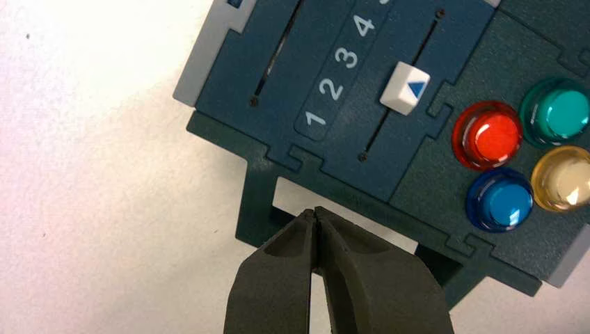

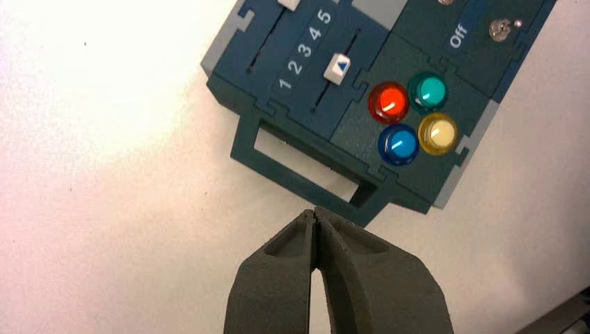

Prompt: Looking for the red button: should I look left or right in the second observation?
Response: right

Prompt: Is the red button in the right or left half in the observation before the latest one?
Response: right

